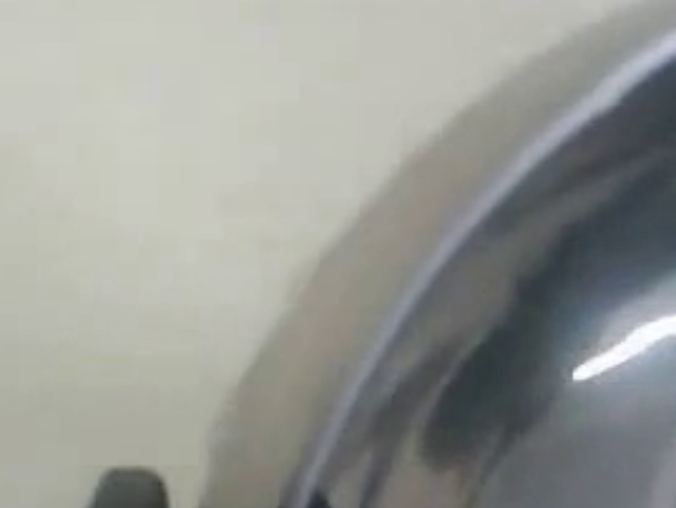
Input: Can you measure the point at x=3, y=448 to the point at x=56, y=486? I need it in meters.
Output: 0.011 m
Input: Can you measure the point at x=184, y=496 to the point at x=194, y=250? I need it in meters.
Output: 0.041 m
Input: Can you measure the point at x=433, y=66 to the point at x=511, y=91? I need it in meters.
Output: 0.014 m
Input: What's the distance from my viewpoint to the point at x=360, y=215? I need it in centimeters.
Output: 21.0 cm
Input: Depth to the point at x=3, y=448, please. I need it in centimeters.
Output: 19.3 cm
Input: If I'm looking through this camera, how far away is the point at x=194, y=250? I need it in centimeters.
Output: 20.3 cm
